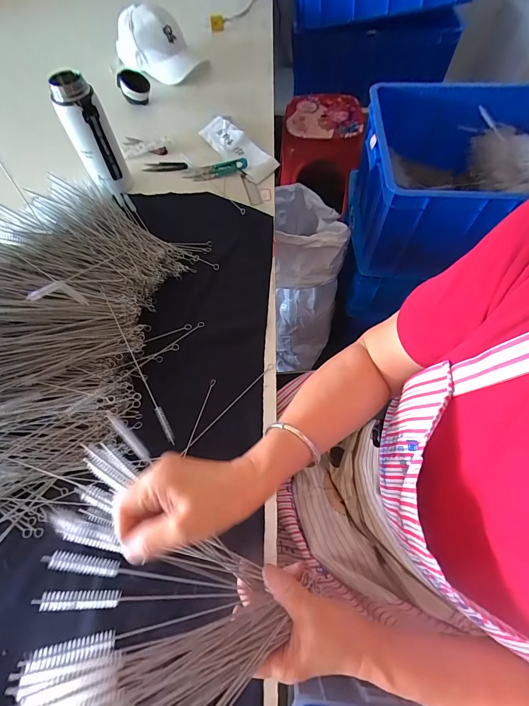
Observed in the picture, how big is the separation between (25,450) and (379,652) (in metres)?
0.455

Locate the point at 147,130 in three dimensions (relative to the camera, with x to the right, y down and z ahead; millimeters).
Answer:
(-353, -671, 1006)

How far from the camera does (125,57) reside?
966mm

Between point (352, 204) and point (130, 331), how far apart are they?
2.533 feet

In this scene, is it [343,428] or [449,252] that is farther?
[449,252]

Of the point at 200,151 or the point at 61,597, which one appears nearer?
the point at 61,597

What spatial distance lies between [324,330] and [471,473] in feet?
2.903

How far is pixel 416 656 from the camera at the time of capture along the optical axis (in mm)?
280

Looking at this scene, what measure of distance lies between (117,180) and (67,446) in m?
0.532

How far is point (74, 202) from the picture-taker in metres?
0.586

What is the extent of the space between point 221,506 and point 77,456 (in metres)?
0.285

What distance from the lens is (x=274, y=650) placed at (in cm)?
27.9

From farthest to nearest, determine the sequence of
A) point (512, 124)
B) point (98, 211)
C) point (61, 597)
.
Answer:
point (512, 124) > point (98, 211) > point (61, 597)

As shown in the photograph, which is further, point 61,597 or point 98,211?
point 98,211

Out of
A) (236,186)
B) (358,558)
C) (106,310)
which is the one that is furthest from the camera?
(236,186)

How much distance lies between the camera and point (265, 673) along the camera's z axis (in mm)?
278

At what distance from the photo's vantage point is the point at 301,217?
3.465ft

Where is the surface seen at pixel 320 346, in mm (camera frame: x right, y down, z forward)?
(192, -22, 1132)

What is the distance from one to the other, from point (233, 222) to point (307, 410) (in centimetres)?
47.4

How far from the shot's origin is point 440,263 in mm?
793

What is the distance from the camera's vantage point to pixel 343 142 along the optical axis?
4.067 ft

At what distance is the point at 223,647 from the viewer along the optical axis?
27.5 centimetres

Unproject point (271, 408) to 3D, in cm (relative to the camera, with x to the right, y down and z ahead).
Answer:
(1.0, 8.1, 48.0)
